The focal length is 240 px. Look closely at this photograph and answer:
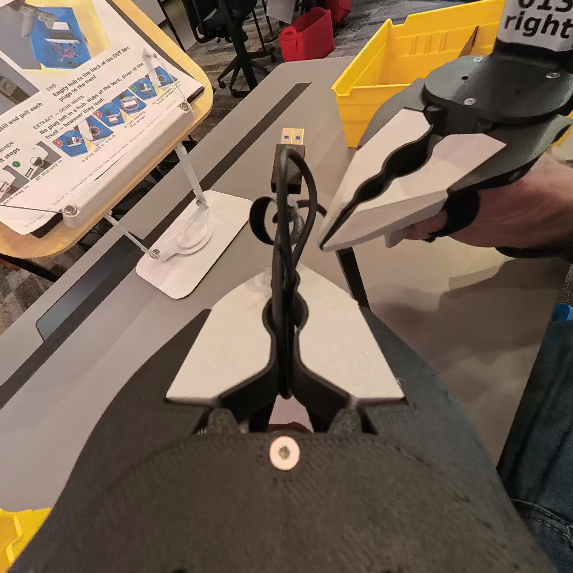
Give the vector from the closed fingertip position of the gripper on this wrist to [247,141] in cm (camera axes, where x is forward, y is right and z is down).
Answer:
(43.1, -9.2, -33.6)

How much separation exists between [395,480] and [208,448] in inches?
1.45

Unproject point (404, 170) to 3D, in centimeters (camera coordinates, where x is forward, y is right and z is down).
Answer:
(15.0, 7.4, -7.2)

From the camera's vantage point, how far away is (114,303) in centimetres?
43.8

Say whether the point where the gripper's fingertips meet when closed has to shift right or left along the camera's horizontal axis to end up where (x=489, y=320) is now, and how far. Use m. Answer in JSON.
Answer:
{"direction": "right", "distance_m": 0.210}

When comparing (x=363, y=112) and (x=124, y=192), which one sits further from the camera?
(x=363, y=112)

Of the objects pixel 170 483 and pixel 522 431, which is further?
pixel 522 431

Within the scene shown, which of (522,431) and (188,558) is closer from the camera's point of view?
(188,558)

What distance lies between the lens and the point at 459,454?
52mm

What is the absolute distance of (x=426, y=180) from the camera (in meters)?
0.12

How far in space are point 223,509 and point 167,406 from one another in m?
0.03

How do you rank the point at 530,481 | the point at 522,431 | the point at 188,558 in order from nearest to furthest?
the point at 188,558, the point at 530,481, the point at 522,431

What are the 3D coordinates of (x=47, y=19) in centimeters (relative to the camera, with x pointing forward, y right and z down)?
(27.7, -27.5, -30.7)

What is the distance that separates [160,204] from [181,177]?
0.295 ft

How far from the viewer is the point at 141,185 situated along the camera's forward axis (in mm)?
2060

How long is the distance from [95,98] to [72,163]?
0.289 feet

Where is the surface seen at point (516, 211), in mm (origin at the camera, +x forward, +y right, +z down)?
(159, 152, -50)

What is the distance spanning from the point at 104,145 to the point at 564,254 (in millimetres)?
476

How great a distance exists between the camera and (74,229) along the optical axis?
0.28 m

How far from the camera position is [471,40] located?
37.9cm

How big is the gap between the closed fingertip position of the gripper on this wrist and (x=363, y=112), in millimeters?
369

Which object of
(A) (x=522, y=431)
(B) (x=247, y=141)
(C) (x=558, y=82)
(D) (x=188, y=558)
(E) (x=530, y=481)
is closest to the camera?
(D) (x=188, y=558)

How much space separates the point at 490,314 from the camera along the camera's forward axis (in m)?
0.25

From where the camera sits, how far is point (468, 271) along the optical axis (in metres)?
0.28

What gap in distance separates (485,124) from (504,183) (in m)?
0.04

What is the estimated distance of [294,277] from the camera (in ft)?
0.35

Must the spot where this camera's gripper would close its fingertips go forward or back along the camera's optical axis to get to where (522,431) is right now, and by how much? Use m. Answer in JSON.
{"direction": "forward", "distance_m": 0.098}
